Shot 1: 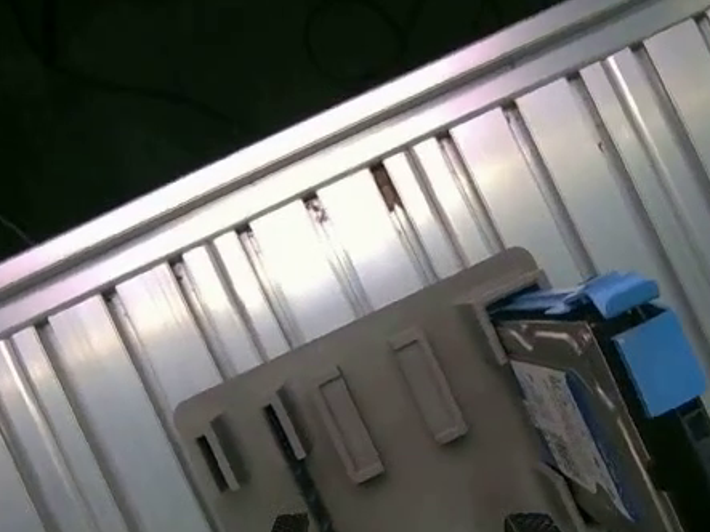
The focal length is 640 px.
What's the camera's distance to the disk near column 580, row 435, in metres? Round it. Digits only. 0.24
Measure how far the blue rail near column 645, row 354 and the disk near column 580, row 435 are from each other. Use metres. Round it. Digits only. 0.07
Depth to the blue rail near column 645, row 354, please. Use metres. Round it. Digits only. 0.18
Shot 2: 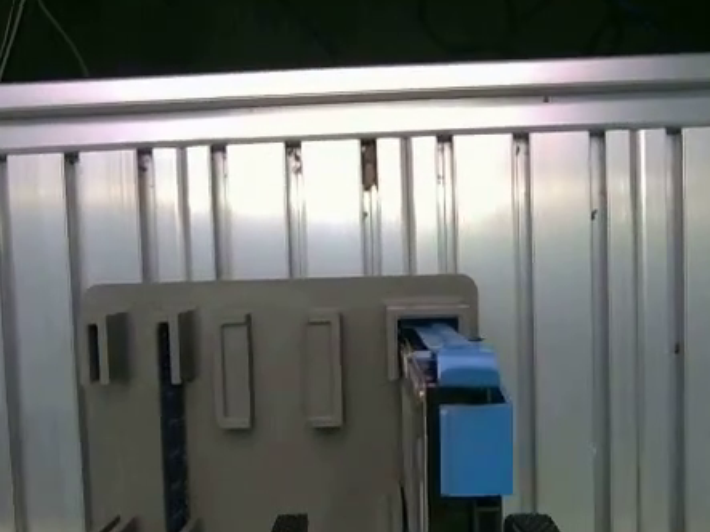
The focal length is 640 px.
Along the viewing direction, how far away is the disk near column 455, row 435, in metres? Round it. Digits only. 0.18
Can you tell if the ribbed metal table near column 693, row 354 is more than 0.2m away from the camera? Yes
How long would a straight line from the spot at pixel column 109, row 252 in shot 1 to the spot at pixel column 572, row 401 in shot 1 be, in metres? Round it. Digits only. 0.25
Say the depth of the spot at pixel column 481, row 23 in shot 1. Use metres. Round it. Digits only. 1.22
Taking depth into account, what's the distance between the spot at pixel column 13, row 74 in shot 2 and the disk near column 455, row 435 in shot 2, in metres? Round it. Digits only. 1.29
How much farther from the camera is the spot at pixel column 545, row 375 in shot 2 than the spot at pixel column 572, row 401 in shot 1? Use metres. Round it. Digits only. 0.11
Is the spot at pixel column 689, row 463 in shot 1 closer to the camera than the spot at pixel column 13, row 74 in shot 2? Yes
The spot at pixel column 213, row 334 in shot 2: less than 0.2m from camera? No
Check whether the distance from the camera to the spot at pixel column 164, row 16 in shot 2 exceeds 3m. No
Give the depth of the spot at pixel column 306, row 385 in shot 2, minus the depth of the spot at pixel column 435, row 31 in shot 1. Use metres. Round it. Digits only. -0.89
